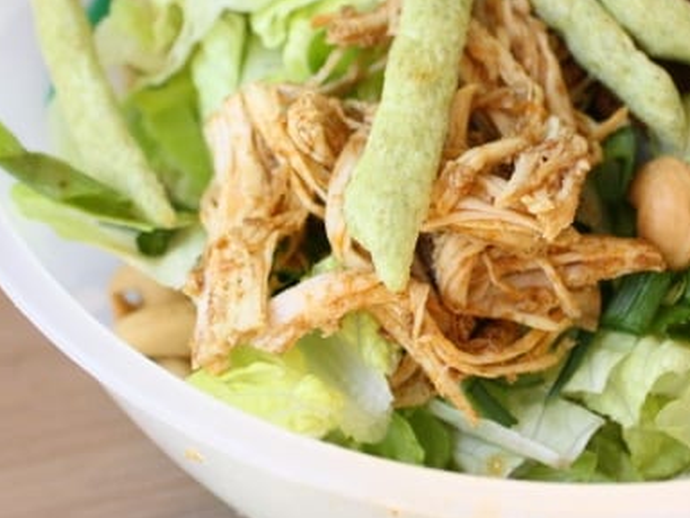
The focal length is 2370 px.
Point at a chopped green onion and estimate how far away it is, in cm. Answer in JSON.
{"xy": [613, 184], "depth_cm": 42.6}
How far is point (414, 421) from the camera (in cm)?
42.4
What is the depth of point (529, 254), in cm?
40.7
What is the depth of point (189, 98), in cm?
47.3
